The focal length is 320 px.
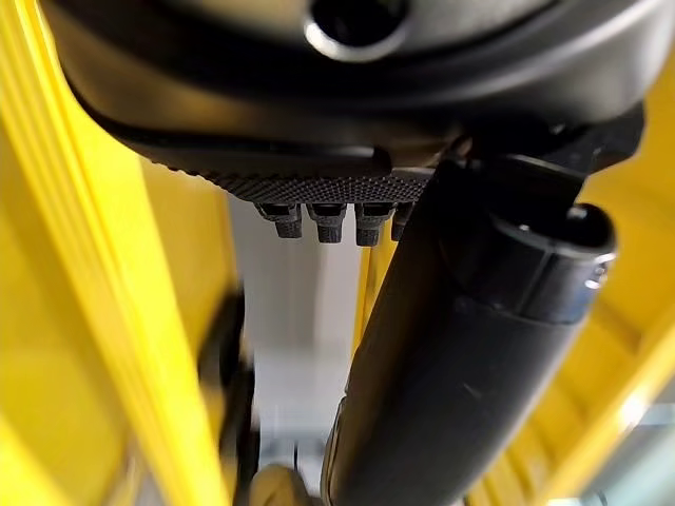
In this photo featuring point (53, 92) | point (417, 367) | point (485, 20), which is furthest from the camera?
point (53, 92)

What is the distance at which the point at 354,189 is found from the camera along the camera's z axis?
87 millimetres

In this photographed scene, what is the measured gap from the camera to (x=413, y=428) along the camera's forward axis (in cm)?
7.7

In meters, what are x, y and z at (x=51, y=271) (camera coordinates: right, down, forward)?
(-0.155, 0.003, 0.164)

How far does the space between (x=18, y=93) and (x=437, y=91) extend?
192 millimetres

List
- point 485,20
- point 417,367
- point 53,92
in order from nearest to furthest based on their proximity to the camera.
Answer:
point 485,20, point 417,367, point 53,92

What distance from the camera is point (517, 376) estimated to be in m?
0.065

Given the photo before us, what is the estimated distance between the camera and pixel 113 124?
69 mm

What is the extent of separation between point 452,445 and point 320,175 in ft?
0.235

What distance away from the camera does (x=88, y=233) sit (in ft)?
0.507

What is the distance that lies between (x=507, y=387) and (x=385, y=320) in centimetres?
2.9

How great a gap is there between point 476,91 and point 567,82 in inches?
0.50

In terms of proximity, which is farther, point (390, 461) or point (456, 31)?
point (390, 461)

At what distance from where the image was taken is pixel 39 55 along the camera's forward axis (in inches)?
5.08

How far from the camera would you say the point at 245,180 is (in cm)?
8.1

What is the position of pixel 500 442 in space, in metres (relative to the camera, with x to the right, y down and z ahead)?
(0.035, 0.042, 0.076)

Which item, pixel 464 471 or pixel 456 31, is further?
pixel 464 471

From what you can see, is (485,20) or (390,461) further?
(390,461)

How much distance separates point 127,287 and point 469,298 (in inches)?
6.79

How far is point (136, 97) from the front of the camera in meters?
0.060

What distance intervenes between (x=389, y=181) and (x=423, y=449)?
0.218ft

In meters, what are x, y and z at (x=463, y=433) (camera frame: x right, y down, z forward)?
(0.026, 0.039, 0.075)

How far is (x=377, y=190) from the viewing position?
87mm
